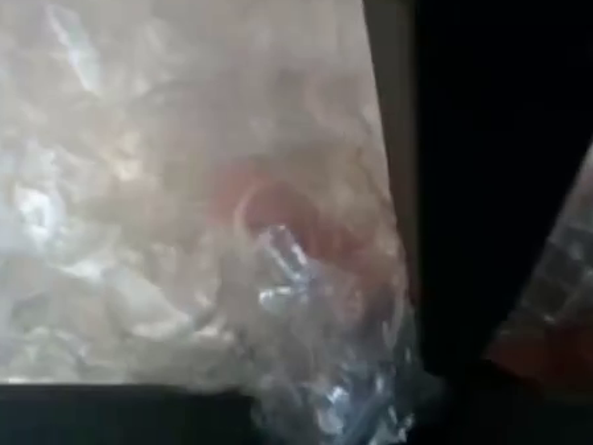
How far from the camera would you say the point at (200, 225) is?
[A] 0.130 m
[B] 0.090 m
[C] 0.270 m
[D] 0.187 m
[A]
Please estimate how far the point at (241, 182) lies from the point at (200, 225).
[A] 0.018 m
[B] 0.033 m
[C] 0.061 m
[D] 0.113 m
[A]
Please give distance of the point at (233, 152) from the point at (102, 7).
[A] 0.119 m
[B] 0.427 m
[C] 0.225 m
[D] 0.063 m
[D]
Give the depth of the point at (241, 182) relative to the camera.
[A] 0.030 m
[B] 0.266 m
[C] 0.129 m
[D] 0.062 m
[C]
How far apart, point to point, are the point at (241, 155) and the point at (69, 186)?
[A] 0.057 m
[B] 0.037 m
[A]
